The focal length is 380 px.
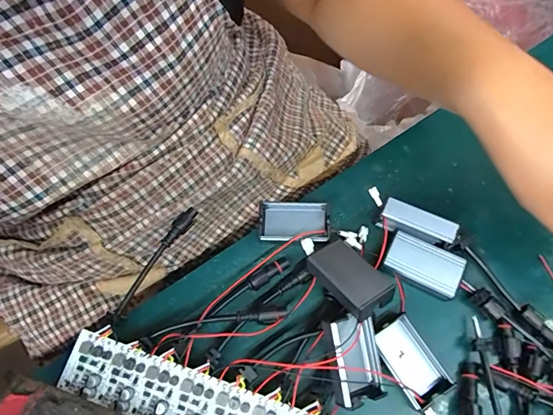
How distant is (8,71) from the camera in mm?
201

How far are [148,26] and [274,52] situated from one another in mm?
203

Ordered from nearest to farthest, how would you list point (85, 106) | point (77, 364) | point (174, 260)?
point (85, 106)
point (77, 364)
point (174, 260)

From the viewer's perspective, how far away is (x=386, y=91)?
0.694 m

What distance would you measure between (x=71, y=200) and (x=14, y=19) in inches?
5.98

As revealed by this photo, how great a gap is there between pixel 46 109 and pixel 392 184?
0.236m

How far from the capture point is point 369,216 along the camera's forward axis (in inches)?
11.30

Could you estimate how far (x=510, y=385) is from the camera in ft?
0.768

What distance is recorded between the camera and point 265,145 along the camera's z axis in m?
0.345

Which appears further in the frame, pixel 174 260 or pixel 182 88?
pixel 174 260

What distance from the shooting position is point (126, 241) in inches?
12.45

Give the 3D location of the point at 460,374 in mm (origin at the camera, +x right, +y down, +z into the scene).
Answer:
(118, 108, 247)

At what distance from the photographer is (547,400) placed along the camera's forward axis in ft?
0.746

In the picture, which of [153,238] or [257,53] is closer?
[153,238]

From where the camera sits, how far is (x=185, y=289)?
278 mm

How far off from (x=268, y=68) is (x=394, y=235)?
0.214 meters

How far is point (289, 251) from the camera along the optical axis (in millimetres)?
283

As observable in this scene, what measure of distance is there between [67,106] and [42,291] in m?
0.214

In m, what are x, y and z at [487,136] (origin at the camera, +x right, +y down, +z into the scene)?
(0.119, -0.040, 0.216)

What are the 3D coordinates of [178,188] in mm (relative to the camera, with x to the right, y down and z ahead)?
(-83, -16, 326)

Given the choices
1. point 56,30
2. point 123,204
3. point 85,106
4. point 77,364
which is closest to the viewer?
point 56,30

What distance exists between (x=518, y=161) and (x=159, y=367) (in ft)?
0.793

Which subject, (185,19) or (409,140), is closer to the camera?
(185,19)
